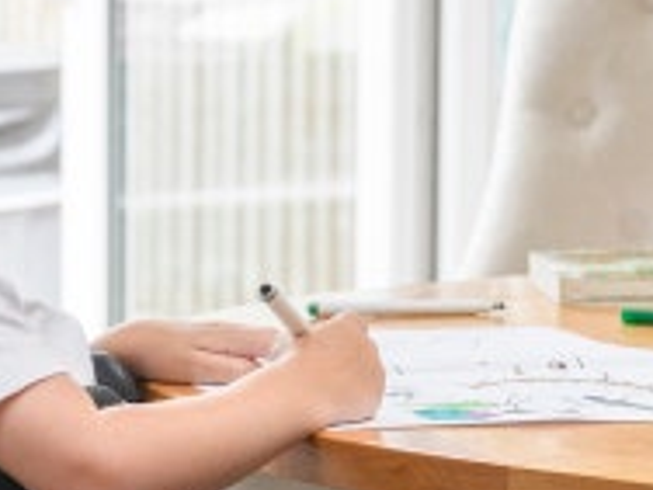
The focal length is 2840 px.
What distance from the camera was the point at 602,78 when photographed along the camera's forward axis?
3188 millimetres

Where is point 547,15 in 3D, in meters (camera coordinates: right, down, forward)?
(0.25, -0.26, 3.18)

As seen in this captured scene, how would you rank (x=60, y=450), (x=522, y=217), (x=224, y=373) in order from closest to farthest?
(x=60, y=450) → (x=224, y=373) → (x=522, y=217)

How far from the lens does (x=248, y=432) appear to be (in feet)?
5.66

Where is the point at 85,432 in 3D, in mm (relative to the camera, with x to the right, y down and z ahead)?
(-142, 110, 1659)

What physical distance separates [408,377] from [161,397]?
17 centimetres

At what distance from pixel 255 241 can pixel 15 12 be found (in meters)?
0.47

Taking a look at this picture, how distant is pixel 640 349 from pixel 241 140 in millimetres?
1771

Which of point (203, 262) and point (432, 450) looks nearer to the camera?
point (432, 450)

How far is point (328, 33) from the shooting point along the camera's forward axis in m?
3.94

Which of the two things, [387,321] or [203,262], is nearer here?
[387,321]

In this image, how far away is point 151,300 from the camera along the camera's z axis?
3.84 metres

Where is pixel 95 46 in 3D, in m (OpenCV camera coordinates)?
(-0.31, -0.26, 3.78)

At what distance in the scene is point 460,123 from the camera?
3.91 m

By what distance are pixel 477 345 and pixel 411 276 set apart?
5.92 ft

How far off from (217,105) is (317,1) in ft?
0.70

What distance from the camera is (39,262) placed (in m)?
3.84

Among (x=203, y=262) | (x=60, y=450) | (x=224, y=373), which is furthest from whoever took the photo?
(x=203, y=262)

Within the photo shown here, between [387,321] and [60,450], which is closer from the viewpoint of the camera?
[60,450]

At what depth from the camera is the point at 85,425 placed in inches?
65.4

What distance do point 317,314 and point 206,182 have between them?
1.55m

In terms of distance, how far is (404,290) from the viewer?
250cm

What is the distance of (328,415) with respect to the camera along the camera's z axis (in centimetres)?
176
